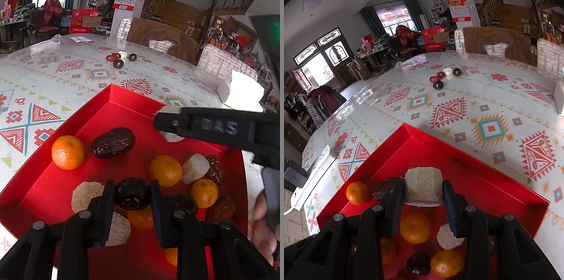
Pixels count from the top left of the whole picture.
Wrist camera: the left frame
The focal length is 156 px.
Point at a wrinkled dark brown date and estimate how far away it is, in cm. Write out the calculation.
Location: (113, 142)
Opposite edges: (92, 154), (134, 134)
Span in the image = √((134 − 92)² + (154 − 134)²) = 47 px
Real span ≈ 5.2 cm
Depth = focal length × real span / span in the image = 156 × 5.2 / 47 = 17.3 cm
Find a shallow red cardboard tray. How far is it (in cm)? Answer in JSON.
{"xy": [93, 114], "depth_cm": 22.1}
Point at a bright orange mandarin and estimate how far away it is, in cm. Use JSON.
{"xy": [68, 152], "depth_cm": 14.0}
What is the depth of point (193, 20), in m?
2.657
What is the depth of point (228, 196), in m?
0.179
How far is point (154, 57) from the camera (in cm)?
51.3
